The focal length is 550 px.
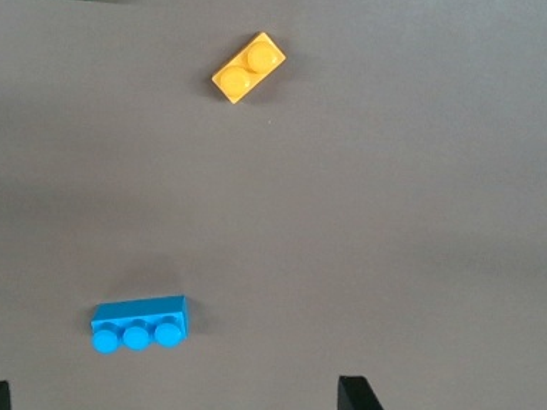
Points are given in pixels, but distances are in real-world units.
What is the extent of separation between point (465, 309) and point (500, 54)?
0.891ft

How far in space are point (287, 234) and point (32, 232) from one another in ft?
0.88

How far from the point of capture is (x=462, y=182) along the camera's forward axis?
583mm

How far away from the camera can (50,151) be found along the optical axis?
1.744ft

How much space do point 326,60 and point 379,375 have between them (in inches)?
14.11

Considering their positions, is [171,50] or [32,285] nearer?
[171,50]

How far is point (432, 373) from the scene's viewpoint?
25.79 inches

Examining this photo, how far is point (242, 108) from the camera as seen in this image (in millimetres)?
537

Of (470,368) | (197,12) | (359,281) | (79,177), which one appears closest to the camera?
(197,12)

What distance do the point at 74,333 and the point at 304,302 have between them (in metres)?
0.26

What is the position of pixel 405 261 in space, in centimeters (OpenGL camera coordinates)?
(13.7, -5.9, -60.6)

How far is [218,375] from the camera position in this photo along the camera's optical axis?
2.078ft

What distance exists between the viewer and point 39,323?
1.943 feet

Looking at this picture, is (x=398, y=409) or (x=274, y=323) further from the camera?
(x=398, y=409)

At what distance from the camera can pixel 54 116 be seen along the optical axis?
20.51 inches

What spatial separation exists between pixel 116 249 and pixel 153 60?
202 millimetres

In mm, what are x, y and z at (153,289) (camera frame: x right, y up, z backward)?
(-131, -91, -591)

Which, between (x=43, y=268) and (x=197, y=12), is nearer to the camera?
(x=197, y=12)

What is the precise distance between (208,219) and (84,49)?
20.9 centimetres

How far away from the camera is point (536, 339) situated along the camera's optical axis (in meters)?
0.65

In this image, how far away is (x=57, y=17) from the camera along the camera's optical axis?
1.612ft

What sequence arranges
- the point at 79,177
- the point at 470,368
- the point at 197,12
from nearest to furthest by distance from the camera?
the point at 197,12 < the point at 79,177 < the point at 470,368

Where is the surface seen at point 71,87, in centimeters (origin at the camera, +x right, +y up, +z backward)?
(-19.6, 11.4, -51.4)
